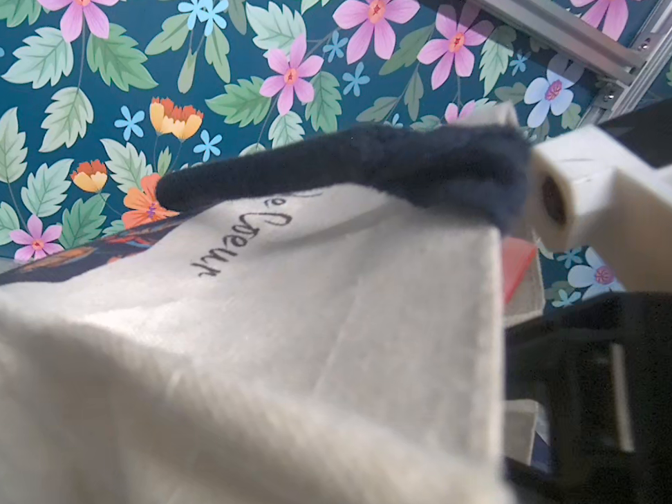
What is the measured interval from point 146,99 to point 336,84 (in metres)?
0.22

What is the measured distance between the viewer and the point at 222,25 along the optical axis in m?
0.49

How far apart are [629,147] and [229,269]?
0.434 feet

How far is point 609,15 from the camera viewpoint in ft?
2.37

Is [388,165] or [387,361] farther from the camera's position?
[388,165]

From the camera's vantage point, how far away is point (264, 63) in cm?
52.9

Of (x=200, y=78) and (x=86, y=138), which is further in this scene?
(x=200, y=78)

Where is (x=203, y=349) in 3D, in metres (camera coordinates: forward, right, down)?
(0.068, -0.020, 0.014)

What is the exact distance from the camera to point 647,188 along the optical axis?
156 millimetres

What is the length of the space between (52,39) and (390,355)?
1.570 ft

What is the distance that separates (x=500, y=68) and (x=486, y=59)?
0.087ft

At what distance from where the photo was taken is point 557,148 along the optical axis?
183 millimetres

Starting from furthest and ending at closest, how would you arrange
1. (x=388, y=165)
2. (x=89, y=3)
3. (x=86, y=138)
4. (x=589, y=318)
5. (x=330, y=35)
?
(x=330, y=35), (x=86, y=138), (x=89, y=3), (x=589, y=318), (x=388, y=165)

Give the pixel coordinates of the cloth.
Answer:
[127, 432]

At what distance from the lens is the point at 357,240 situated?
0.10 meters

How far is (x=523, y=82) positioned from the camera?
71.2 cm

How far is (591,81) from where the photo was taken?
2.499 ft

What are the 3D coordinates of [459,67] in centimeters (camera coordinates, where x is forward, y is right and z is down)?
(65.6, 13.3, -20.3)
